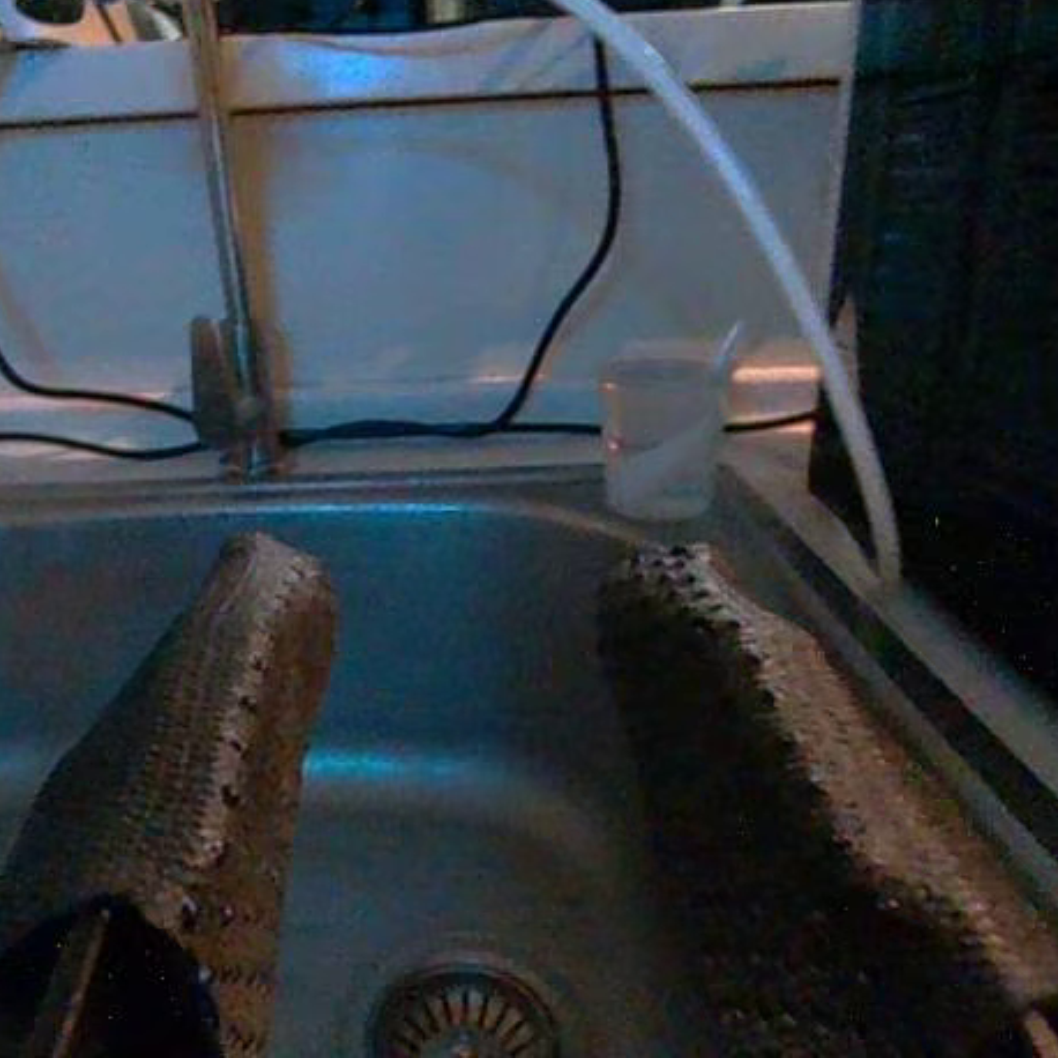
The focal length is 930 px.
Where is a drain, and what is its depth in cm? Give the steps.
Position in the image: (465, 1012)
Endpoints: (375, 1010), (553, 1010)
Size in the image = 553 - 375 = 178 px
Actual size ~ 8.0 cm
Depth = focal length * actual size / size in the image = 930 * 8.0 / 178 = 41.8 cm
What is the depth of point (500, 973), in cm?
43.4
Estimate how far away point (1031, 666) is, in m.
0.29
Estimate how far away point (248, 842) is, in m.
0.07
